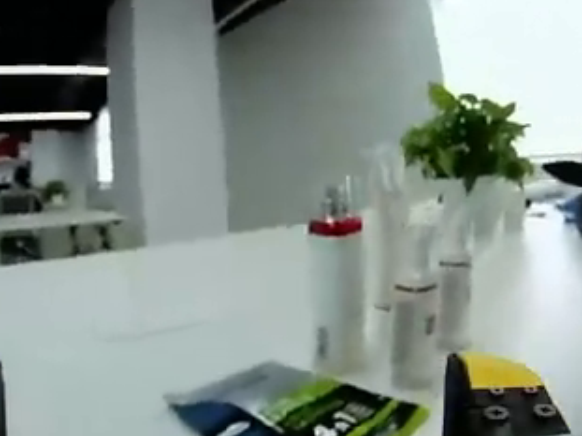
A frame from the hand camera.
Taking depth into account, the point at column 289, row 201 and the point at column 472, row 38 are 6.8 ft apart.
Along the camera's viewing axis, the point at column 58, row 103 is 13.5 ft out.
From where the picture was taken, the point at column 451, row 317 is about 1.1 ft away.
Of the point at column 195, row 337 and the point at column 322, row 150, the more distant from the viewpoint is the point at column 322, row 150.
